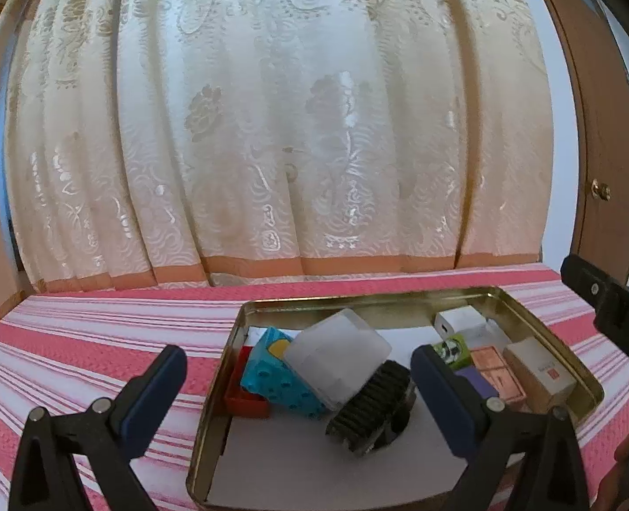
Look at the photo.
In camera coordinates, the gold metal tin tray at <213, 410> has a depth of 0.139 m.
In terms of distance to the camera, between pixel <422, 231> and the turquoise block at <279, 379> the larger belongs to pixel <422, 231>.
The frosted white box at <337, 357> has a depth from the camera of 0.158 m.
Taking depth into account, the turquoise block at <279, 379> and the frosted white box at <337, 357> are 0.040 m apart.
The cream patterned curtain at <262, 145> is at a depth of 0.327 m.
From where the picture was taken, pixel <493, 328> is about 0.253 m away.
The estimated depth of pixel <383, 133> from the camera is 0.336 m.
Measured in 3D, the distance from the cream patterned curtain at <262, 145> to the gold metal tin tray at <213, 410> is 0.305 m.
